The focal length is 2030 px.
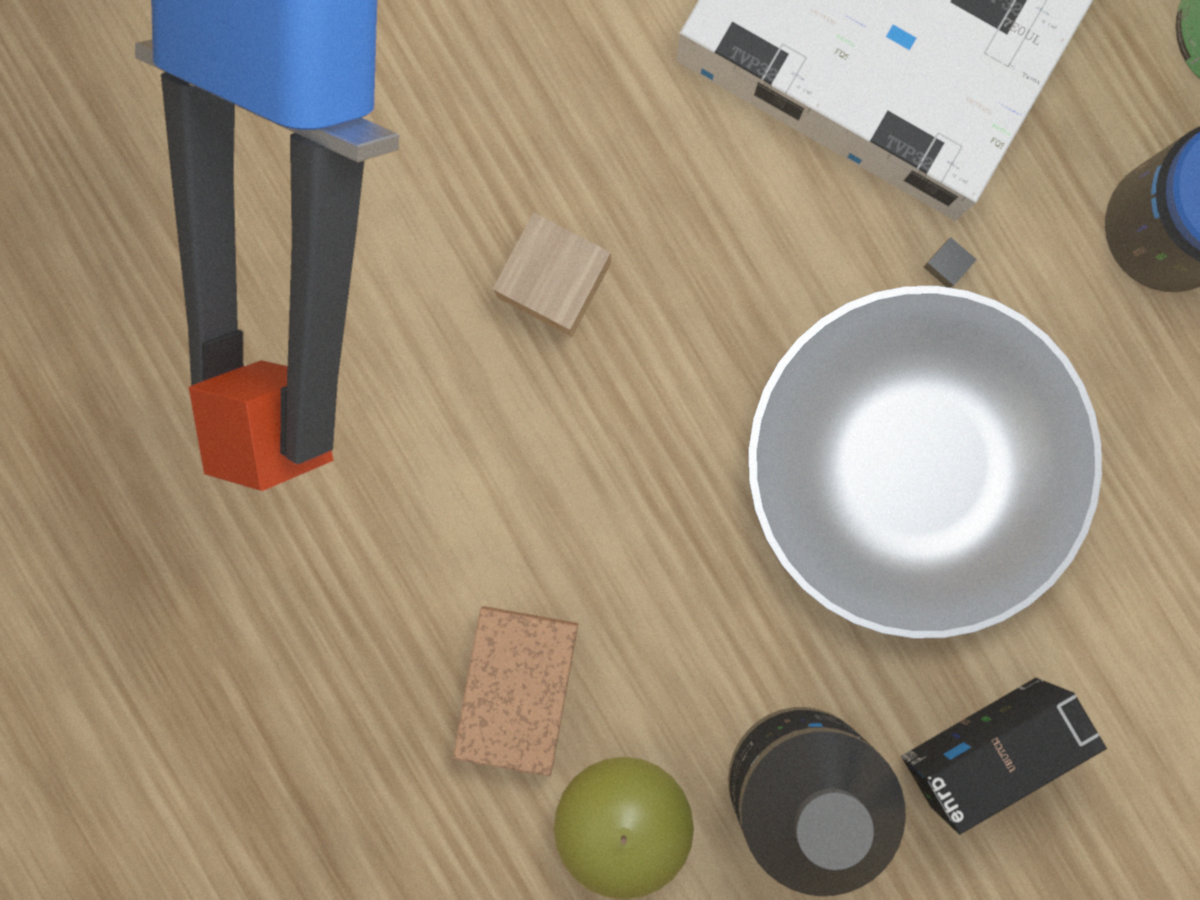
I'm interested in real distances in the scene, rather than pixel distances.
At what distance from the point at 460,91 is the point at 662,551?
9.37 inches

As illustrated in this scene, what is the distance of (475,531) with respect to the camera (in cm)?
95.4

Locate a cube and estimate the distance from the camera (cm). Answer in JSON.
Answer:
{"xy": [949, 263], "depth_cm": 93.9}

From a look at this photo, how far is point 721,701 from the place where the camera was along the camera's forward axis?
950 millimetres

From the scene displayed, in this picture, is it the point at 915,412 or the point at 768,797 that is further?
the point at 915,412

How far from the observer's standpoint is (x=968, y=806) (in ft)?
2.835

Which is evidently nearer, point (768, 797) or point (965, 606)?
point (768, 797)

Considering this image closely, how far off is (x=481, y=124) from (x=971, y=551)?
306 millimetres

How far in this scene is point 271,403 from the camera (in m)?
0.724

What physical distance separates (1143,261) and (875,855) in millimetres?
295

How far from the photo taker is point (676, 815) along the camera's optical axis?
900mm

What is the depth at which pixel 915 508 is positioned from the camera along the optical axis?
0.948 m

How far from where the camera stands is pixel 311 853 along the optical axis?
3.116ft

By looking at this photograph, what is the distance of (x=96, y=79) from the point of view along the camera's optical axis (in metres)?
0.963

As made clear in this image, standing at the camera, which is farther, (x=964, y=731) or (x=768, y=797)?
(x=964, y=731)

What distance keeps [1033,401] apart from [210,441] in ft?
1.303

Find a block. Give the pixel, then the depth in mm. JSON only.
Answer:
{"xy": [245, 427], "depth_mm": 720}

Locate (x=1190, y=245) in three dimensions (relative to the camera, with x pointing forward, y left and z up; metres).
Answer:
(0.854, -0.249, 0.086)

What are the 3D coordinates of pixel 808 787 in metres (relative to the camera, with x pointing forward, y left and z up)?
(0.816, -0.084, -0.136)
